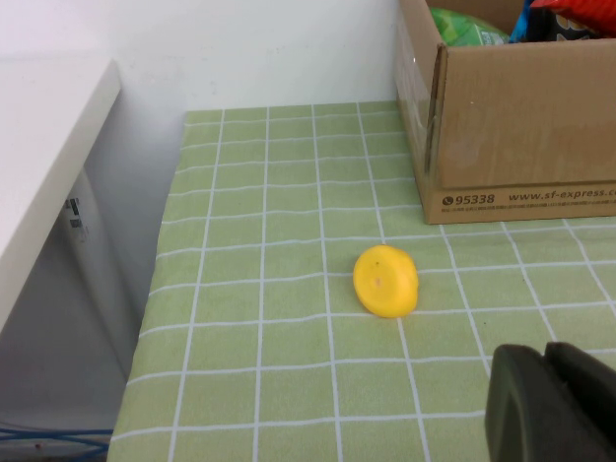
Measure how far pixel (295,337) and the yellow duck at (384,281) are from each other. About 6.6 cm.
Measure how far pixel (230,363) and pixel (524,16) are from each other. About 31.9 cm.
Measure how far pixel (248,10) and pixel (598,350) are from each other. About 39.1 cm.
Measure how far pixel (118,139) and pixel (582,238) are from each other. About 44.2 cm.
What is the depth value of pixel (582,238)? About 42.8 cm.
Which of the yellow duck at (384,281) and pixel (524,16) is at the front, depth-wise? The yellow duck at (384,281).
